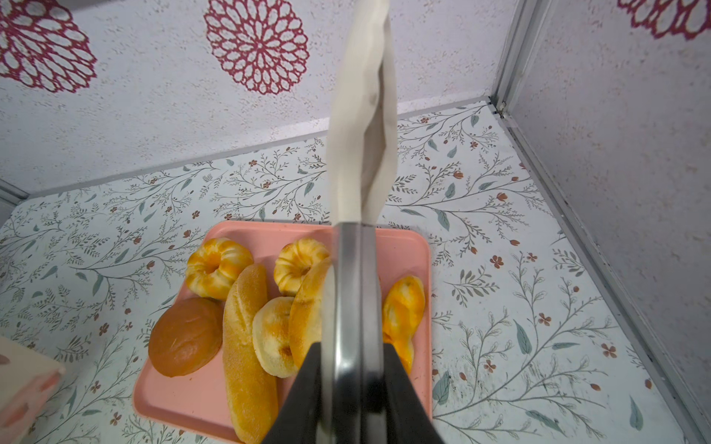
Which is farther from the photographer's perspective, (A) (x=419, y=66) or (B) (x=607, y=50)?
(A) (x=419, y=66)

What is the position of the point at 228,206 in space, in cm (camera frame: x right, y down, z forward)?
(-24.2, -1.7, 48.3)

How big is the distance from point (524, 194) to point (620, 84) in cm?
16.1

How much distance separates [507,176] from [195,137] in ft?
2.122

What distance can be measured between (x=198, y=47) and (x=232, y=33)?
0.225ft

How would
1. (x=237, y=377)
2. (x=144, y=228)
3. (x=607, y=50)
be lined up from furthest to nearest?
(x=144, y=228), (x=607, y=50), (x=237, y=377)

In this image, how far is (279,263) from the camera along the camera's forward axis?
0.351 m

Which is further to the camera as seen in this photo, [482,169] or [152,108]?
[152,108]

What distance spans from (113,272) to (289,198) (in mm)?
340

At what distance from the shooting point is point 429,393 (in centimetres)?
27.2

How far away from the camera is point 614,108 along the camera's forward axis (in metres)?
0.325

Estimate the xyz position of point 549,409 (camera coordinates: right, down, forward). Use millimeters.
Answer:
(206, 189, 260)

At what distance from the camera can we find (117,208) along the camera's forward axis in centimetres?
53.5

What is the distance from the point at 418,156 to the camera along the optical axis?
463 millimetres

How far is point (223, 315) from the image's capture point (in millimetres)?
359

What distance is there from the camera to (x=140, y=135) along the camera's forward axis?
553 millimetres

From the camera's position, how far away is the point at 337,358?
0.249ft
